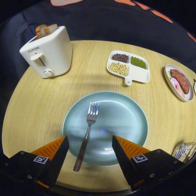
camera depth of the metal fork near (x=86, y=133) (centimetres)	19.4
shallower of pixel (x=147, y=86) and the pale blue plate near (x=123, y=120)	pale blue plate near (x=123, y=120)
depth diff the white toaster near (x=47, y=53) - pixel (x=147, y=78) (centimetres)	-9.5
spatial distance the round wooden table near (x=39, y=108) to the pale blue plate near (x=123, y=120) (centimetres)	24.9
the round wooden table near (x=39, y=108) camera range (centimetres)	23.1
